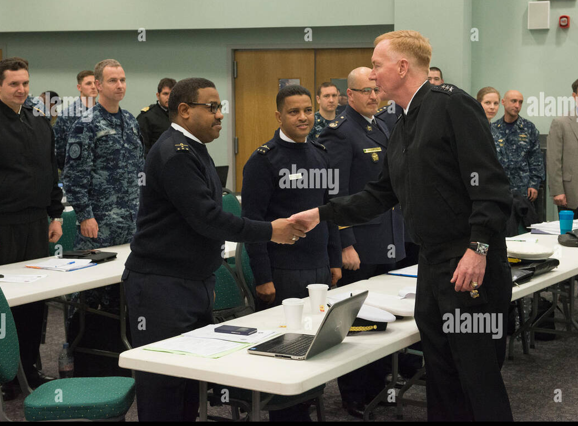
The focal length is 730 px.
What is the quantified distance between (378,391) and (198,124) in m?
1.83

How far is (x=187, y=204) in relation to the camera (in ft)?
8.25

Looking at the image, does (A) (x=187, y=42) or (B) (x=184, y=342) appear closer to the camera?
(B) (x=184, y=342)

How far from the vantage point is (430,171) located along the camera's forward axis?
7.78 feet

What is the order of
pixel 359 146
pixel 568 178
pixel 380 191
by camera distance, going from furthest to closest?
pixel 568 178
pixel 359 146
pixel 380 191

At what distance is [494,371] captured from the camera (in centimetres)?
235

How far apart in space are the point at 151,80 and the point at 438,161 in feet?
21.0

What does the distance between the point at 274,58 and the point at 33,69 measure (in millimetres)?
2895

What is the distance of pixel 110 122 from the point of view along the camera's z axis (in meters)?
4.16

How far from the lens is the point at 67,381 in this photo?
2916 mm

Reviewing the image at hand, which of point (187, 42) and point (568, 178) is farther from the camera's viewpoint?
point (187, 42)

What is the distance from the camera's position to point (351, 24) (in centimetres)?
746

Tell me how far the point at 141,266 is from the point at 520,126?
469 cm

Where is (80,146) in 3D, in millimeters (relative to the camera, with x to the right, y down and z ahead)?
(-1141, -364, 4041)

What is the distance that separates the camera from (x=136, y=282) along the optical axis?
2594 millimetres

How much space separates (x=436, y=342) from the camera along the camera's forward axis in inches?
95.3

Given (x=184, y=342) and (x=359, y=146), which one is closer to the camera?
(x=184, y=342)

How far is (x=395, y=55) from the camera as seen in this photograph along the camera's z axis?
249 centimetres

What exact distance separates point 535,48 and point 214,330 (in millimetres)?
5812

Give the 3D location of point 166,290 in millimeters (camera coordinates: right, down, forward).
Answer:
(-422, 266, 2552)

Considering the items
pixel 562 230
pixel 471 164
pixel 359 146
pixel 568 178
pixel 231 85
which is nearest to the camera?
pixel 471 164

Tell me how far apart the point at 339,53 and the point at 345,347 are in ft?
19.5
